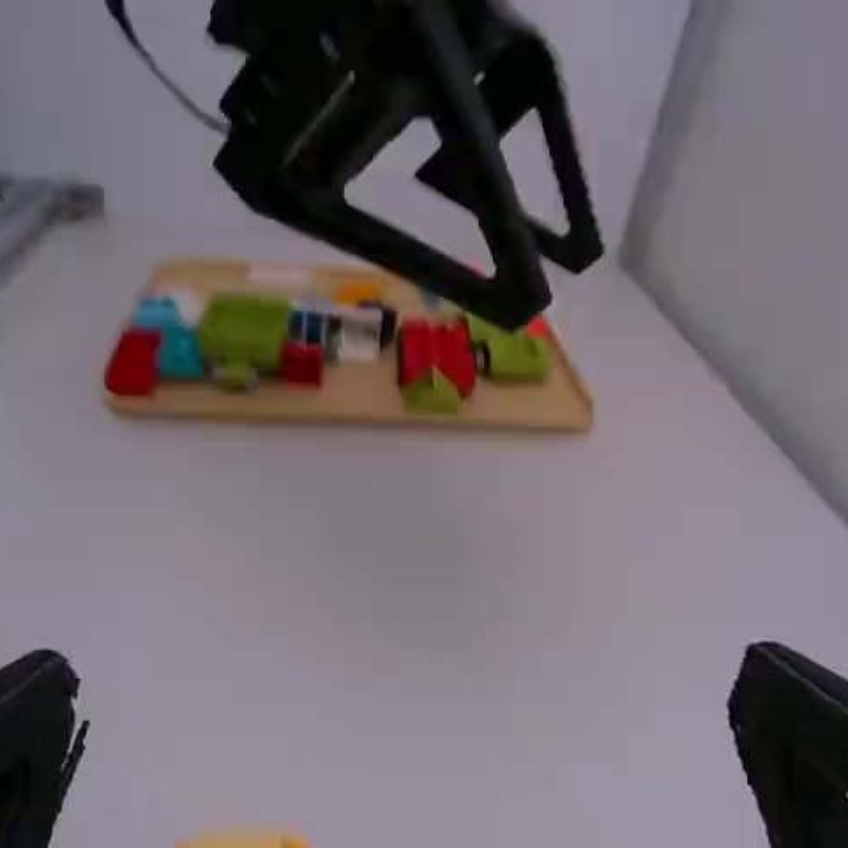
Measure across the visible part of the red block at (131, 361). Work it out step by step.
Real span ≈ 3.3 cm
Opposite edges: (110, 359), (156, 365)
Span in pixels = √((156 - 110)² + (365 - 359)²) = 46 px
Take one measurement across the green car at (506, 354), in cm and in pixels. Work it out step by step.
Real span ≈ 6.6 cm
Opposite edges: (473, 345), (548, 367)
Span in pixels = √((548 - 473)² + (367 - 345)²) = 78 px
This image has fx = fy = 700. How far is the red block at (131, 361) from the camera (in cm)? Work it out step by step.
Distance from the camera = focal length · real span / span in pixels = 700 · 3.3 / 46 = 50.2 cm
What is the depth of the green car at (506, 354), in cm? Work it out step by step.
Distance from the camera = focal length · real span / span in pixels = 700 · 6.6 / 78 = 59.2 cm
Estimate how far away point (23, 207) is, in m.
0.70
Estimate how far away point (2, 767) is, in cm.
7.9
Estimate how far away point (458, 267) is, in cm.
17.7
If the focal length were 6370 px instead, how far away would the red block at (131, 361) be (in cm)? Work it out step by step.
Distance from the camera = focal length · real span / span in pixels = 6370 · 3.3 / 46 = 457.0 cm
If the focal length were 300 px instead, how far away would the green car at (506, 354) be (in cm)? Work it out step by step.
Distance from the camera = focal length · real span / span in pixels = 300 · 6.6 / 78 = 25.4 cm
